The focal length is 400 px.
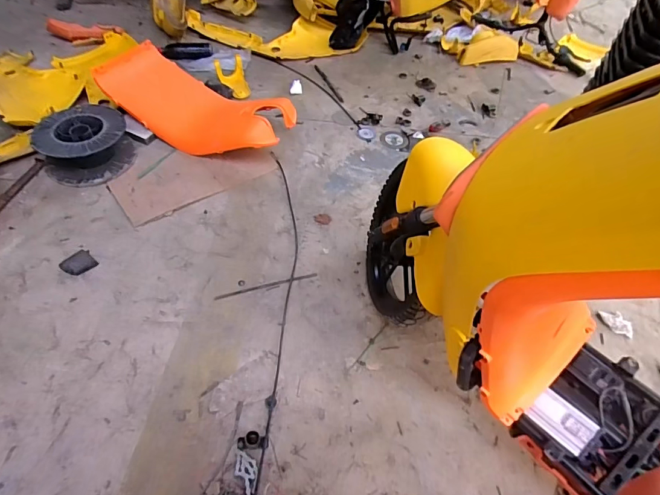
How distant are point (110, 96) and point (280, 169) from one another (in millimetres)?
661

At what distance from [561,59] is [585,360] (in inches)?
79.17

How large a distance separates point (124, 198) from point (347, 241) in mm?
696

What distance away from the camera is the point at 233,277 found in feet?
3.511

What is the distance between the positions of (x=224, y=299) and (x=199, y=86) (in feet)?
3.067

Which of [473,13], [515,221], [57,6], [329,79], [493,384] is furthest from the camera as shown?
[473,13]

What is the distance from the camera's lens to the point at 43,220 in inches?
44.73

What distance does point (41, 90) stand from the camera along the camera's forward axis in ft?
4.936

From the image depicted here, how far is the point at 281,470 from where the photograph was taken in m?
0.787

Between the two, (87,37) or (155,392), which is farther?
(87,37)

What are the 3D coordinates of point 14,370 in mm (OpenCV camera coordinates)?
(-692, 271, 839)

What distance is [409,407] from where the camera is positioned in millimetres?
906

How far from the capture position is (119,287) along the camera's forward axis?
0.998 m

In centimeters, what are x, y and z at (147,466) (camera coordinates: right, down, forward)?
(-35.7, 42.9, 76.2)

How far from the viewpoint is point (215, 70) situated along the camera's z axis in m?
1.683

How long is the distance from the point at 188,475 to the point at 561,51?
8.492 feet

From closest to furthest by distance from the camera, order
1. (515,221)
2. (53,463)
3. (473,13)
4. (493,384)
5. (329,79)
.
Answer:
(515,221) < (493,384) < (53,463) < (329,79) < (473,13)

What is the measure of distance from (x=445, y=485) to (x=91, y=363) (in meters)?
0.807

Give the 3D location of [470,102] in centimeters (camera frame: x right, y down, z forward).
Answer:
(62.6, -65.2, 182.7)

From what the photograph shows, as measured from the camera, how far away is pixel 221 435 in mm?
813

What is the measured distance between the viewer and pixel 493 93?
1.884m

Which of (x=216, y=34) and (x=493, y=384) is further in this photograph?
(x=216, y=34)

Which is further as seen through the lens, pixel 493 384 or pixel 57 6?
pixel 57 6
